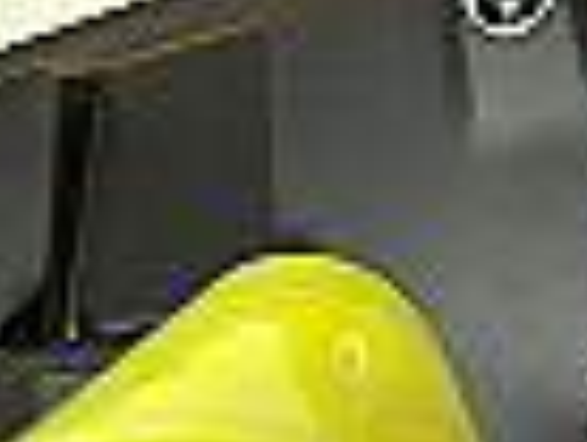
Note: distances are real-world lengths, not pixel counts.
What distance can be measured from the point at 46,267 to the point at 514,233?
35.0 cm

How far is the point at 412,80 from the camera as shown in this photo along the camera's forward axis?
1.627 feet

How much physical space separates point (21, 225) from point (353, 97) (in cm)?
28.5

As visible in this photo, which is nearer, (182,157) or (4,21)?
(182,157)

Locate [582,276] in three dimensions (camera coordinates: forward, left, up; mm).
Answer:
(420, -161, -31)

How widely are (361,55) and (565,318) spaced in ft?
0.722

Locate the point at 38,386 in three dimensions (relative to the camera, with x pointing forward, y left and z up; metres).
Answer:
(0.349, 0.111, -0.073)

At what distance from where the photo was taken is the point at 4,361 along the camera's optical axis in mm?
506

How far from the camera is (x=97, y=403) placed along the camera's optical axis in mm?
105

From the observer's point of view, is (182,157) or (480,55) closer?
(480,55)

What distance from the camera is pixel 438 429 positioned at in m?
0.117

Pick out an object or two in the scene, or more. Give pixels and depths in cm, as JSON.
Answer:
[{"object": "yellow-orange bowl", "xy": [242, 437], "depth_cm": 9.1}]

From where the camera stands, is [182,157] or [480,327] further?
[182,157]

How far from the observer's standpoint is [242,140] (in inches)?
22.96

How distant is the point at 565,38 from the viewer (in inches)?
17.93

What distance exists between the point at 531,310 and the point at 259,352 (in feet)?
1.115

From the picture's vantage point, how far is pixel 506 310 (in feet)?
1.427

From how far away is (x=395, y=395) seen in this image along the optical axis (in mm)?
118
